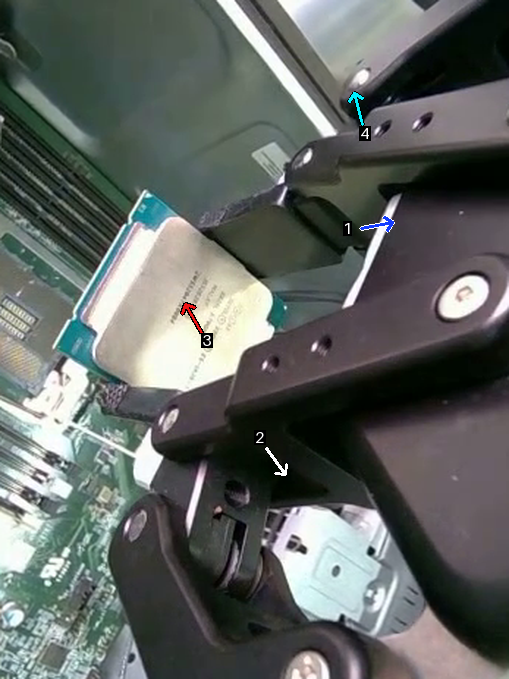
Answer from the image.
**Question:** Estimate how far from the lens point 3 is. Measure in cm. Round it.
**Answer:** 15

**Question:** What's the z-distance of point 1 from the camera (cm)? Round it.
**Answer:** 10

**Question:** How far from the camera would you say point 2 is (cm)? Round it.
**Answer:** 12

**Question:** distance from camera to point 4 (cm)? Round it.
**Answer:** 12

